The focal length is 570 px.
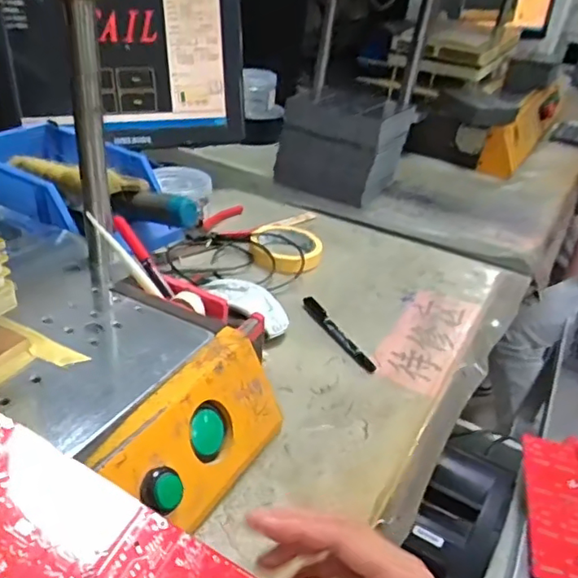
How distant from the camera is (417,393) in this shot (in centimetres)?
56.1

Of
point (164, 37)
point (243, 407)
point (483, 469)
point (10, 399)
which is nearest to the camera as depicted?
point (10, 399)

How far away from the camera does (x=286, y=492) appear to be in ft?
1.416

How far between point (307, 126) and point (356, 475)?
64.2cm

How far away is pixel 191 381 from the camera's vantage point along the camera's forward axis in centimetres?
41.2

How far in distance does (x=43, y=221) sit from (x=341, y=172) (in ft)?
1.618

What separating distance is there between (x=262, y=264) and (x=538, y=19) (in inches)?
61.93

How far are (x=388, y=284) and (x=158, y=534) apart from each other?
0.536 metres

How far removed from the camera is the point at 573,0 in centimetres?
207.5

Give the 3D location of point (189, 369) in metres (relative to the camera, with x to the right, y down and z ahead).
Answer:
(-0.077, 0.062, 0.423)

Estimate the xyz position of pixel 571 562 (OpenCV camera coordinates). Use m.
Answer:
(0.271, 0.267, 0.547)

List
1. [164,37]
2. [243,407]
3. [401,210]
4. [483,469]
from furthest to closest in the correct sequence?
[401,210]
[164,37]
[483,469]
[243,407]

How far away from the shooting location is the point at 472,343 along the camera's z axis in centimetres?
65.4

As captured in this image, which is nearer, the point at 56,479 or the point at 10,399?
the point at 56,479

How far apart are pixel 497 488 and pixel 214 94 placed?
0.664 m

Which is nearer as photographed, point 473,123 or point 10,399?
point 10,399

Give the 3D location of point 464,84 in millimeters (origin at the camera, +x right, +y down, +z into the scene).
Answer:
(327, -378, 1228)

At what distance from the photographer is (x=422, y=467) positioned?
1.618 ft

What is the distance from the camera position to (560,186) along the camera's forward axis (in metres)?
1.164

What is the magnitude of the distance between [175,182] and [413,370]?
17.54 inches

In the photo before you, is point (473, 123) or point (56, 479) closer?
point (56, 479)

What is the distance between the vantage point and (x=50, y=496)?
27.2cm

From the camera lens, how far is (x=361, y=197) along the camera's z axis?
946 mm
